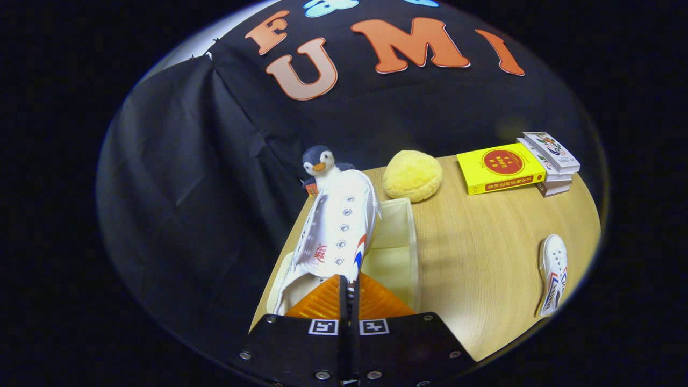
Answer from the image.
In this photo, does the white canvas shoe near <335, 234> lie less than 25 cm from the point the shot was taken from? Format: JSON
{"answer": true}
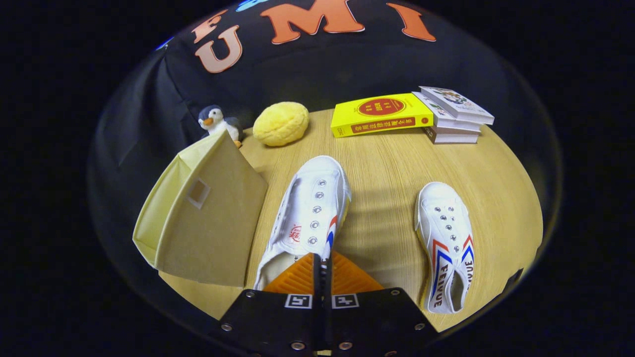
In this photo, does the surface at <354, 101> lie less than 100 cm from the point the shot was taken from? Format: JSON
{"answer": true}
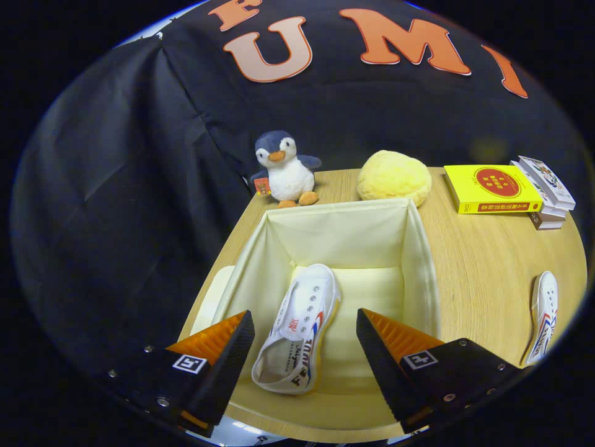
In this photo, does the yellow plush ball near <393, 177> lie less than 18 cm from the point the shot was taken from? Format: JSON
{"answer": false}
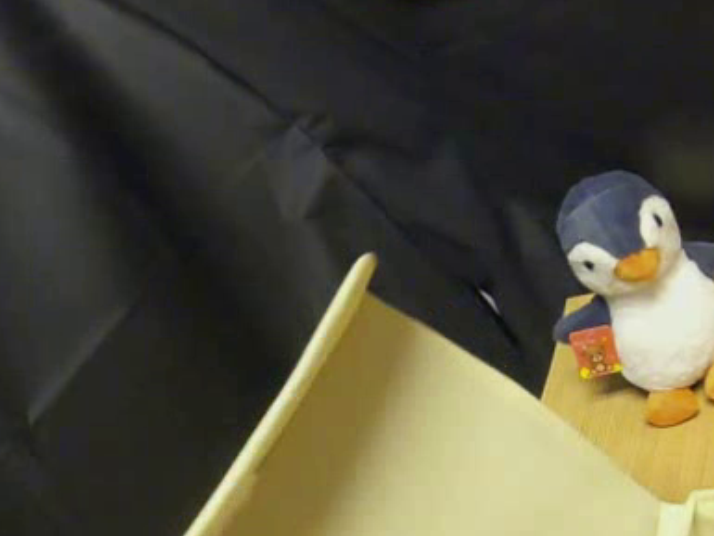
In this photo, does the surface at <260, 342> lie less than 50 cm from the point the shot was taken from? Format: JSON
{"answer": false}
